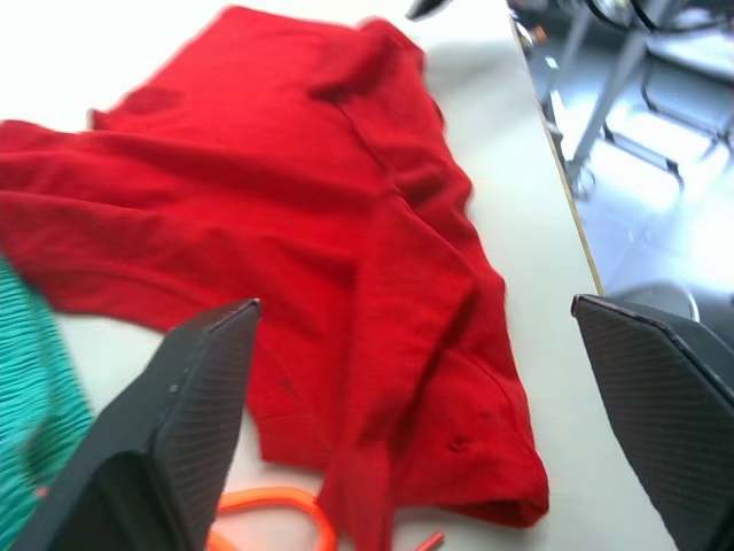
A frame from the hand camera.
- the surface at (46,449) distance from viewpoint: 0.14 metres.
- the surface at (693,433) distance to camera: 0.06 metres.
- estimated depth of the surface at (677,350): 0.07 metres.
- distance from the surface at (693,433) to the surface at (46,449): 0.17 metres.
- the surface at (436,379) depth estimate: 0.16 metres.
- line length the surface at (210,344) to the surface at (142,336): 0.13 metres.
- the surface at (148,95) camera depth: 0.31 metres.
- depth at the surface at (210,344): 0.07 metres.
